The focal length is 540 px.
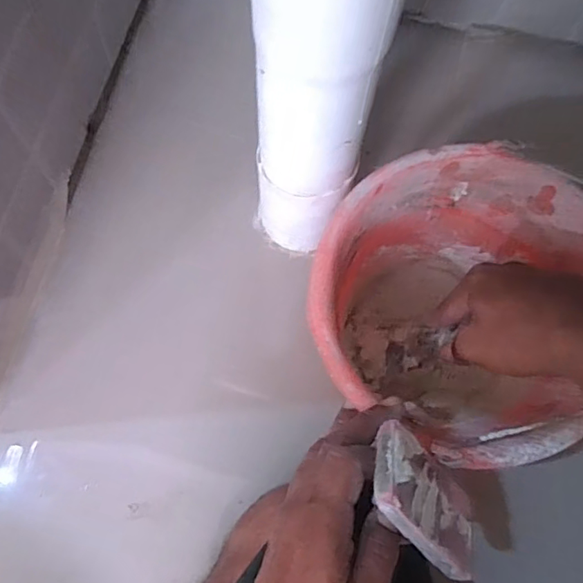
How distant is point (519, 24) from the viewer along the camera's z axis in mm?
671

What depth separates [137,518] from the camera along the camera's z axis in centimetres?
50.6

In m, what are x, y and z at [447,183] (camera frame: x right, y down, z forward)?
(0.133, -0.091, 0.491)

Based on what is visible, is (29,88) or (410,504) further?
(29,88)

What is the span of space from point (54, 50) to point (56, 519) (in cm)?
44.4

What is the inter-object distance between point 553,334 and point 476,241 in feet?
0.718

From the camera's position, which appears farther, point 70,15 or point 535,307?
point 70,15

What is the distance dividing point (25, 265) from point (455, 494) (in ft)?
1.461

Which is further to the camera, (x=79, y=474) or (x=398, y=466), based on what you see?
(x=79, y=474)

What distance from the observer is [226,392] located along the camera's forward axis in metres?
0.546

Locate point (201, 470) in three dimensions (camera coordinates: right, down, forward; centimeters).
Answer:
(-9.1, 18.0, 52.6)

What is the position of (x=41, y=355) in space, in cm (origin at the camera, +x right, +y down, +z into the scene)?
(-26.1, 6.7, 54.2)

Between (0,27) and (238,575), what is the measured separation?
1.498 feet

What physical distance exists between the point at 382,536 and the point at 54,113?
0.476 meters

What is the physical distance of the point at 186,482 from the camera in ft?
1.712

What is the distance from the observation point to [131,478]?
20.43 inches

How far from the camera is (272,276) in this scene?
1.891 feet

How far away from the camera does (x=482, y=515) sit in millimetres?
530

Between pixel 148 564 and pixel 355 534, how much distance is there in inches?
10.19

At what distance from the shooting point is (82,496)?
507 mm

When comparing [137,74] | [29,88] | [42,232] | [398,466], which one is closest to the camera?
[398,466]

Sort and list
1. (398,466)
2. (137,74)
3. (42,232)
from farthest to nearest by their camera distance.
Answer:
(137,74) → (42,232) → (398,466)

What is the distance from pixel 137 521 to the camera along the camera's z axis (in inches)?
19.86
